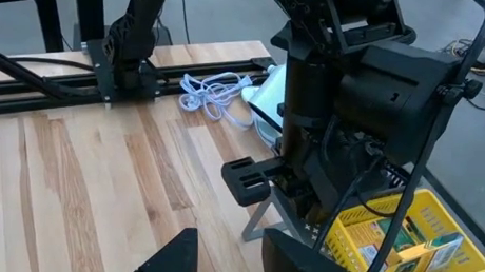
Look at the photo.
Q: Suppose the arm on whichever side of the frame is closer handles the yellow basket seen at (468, 267). Is that the right-side arm?
A: yes
Q: When adding a border on one side to centre the yellow basket seen at (468, 267), which side gets the border, left or right?
A: right
